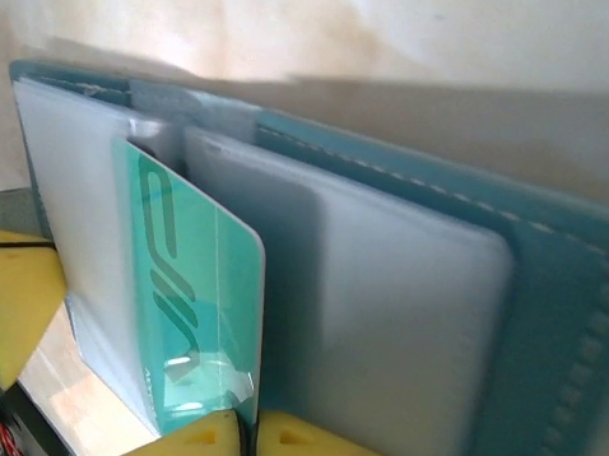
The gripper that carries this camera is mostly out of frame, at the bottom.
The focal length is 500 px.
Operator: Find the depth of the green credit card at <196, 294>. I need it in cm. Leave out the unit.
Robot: 9.7
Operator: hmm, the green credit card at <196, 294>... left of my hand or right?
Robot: left
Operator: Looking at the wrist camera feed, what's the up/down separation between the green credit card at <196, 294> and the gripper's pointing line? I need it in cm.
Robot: up: 2.2
